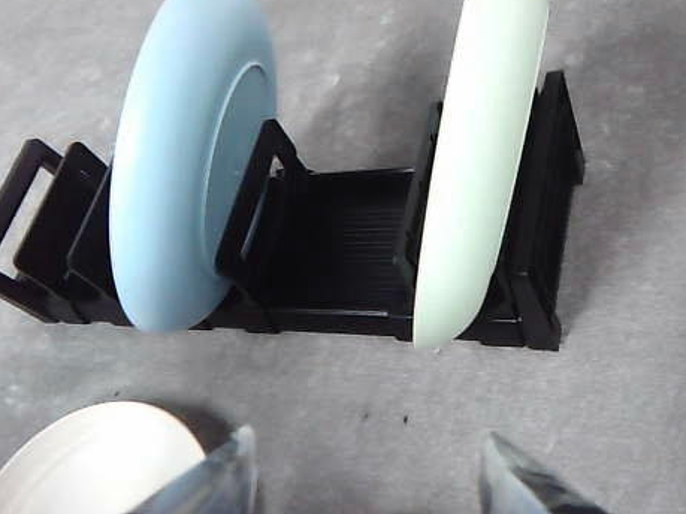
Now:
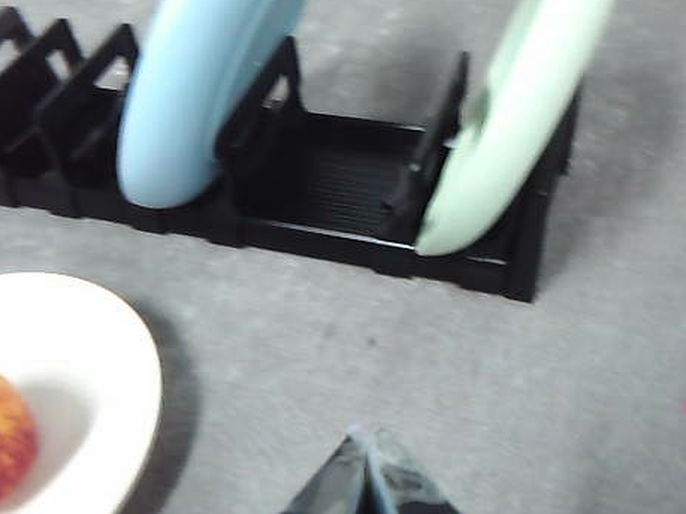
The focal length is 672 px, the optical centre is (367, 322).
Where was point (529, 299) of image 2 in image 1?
[554, 347]
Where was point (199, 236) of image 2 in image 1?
[240, 328]
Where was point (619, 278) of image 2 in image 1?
[647, 306]
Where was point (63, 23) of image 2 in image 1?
[78, 144]
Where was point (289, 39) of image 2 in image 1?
[270, 122]
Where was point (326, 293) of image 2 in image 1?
[357, 371]
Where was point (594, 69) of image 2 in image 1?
[599, 37]
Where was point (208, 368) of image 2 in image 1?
[265, 467]
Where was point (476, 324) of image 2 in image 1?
[502, 385]
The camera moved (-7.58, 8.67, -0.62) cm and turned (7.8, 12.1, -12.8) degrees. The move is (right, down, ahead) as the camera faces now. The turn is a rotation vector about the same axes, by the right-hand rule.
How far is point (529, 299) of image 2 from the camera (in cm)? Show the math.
Match in image 1: (554, 347)
Lens distortion: small
Corrected for the turn = (554, 347) rotated by (-7.8, -12.1, 12.8) degrees = (390, 462)
Disparity in y = 462 - 299 = 163 px
Pixels from centre = 462 - 322 = 140 px
Depth = (focal length * move down - pixels from centre * move ahead) / disparity = (672 * 8.67 - 140 * (-0.62)) / 163 = (5826.24 - (-86.8)) / 163 = 5913.04 / 163 = 36.3 cm
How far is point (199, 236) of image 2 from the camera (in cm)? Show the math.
Match in image 1: (240, 328)
Lens distortion: small
Corrected for the turn = (240, 328) rotated by (-7.8, -12.1, 12.8) degrees = (75, 376)
Disparity in y = 376 - 236 = 140 px
Pixels from centre = 376 - 322 = 54 px
Depth = (focal length * move down - pixels from centre * move ahead) / disparity = (672 * 8.67 - 54 * (-0.62)) / 140 = (5826.24 - (-33.48)) / 140 = 5859.72 / 140 = 41.9 cm
